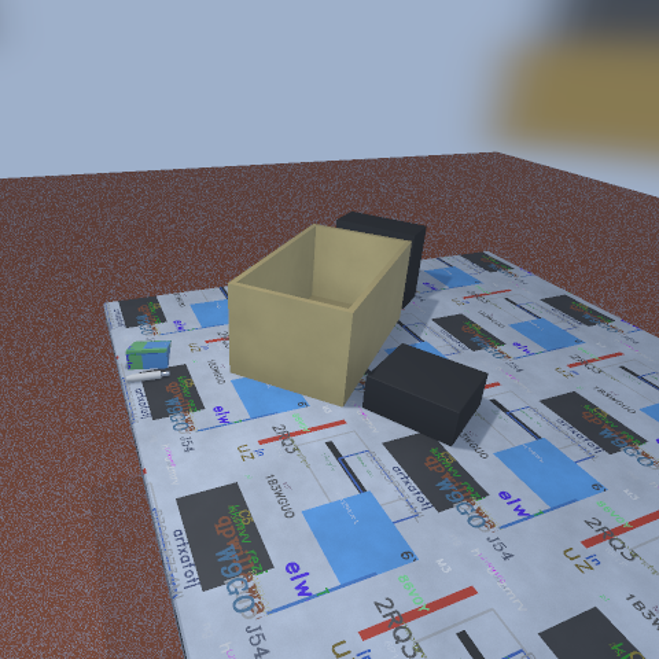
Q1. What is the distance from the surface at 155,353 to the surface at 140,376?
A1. 4 centimetres.

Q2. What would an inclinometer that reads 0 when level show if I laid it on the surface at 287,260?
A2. 90 deg.

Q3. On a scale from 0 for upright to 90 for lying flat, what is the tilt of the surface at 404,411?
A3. 0 deg.

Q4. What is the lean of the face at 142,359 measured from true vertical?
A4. 0 deg.

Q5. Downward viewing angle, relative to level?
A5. 29 deg.

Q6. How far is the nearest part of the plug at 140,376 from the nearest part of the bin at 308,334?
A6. 7 centimetres.

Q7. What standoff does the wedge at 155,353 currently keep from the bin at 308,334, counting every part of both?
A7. 8 centimetres.

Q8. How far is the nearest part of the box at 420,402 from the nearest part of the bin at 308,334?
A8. 2 centimetres.

